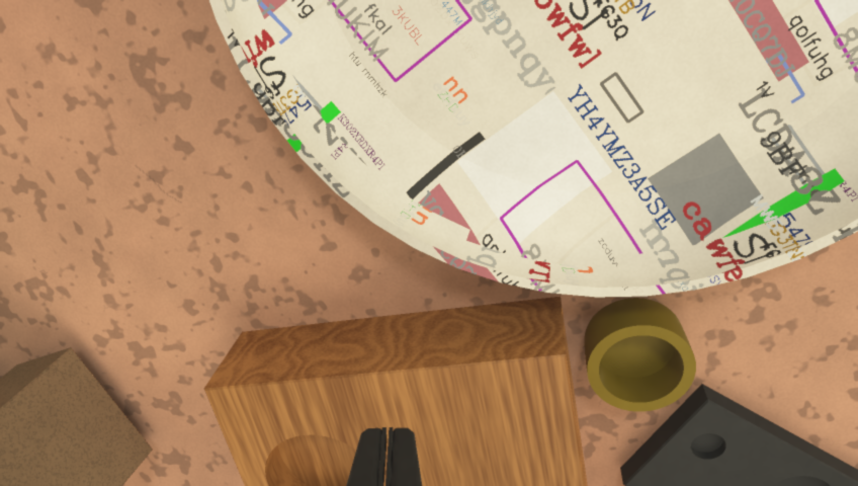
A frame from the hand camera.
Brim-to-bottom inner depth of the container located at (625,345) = 1.2 cm
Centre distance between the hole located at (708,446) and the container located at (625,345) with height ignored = 4.2 cm
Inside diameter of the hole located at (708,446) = 1.1 cm
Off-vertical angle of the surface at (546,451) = 90 deg
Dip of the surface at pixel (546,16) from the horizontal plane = 0 deg
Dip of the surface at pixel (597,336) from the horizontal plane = 90 deg
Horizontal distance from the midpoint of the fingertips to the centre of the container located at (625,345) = 6.7 cm
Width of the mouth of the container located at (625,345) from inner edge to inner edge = 2.4 cm
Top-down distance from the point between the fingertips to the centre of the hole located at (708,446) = 10.1 cm
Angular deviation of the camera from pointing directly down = 27 deg
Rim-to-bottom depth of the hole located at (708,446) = 0.3 cm
